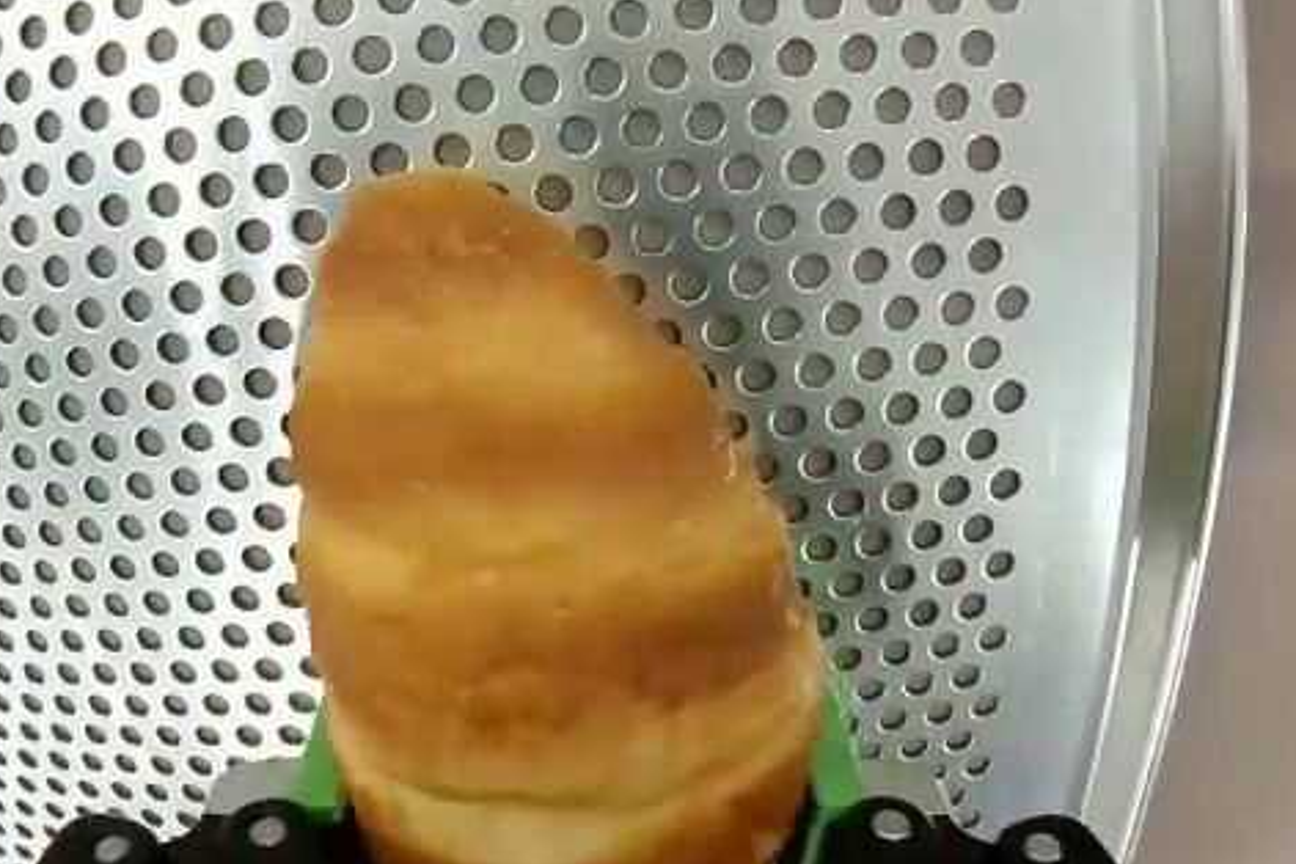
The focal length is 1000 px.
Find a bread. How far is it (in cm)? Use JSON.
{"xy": [565, 648], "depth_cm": 9.4}
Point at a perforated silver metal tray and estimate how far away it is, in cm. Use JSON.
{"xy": [840, 23], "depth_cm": 11.6}
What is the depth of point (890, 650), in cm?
15.1
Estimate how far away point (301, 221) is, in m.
0.13
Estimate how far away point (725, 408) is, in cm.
13.6
